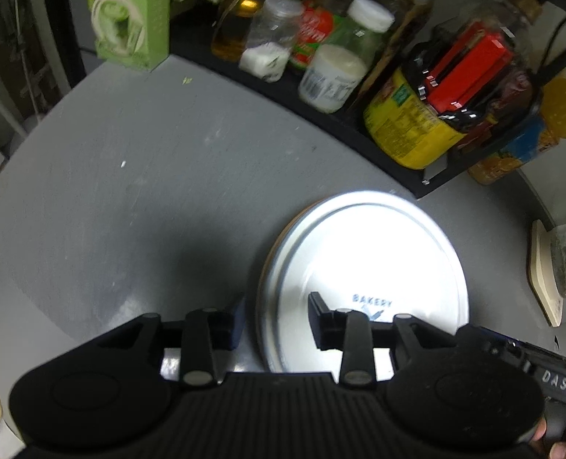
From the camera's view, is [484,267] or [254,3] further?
[484,267]

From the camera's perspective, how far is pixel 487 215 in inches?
13.84

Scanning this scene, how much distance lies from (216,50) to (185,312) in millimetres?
282

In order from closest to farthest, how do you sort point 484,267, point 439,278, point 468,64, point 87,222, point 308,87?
point 468,64
point 87,222
point 439,278
point 308,87
point 484,267

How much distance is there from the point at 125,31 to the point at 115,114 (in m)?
0.096

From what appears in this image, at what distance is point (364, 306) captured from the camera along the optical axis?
0.675 ft

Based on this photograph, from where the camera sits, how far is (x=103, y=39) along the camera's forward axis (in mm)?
207

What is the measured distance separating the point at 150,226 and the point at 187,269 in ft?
0.155

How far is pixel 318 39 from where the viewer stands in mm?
239

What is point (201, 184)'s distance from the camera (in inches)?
9.01

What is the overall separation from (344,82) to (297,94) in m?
0.062

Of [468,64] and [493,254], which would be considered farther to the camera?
[493,254]

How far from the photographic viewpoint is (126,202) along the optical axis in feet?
0.671

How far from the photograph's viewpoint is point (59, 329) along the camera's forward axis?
15.6 centimetres

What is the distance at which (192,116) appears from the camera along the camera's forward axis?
247mm

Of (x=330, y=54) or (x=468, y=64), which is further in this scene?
(x=330, y=54)

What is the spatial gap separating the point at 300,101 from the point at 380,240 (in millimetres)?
165

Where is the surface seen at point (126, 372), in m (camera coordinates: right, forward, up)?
(-0.040, 0.055, -0.036)

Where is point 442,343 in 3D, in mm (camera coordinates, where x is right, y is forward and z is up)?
(54, 76, -38)

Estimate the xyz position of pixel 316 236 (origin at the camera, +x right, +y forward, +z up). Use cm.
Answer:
(2.4, 19.7, -0.5)

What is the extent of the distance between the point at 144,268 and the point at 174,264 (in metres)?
0.025

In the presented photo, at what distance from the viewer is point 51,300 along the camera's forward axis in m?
0.160

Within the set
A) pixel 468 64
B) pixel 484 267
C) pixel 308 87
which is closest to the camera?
pixel 468 64
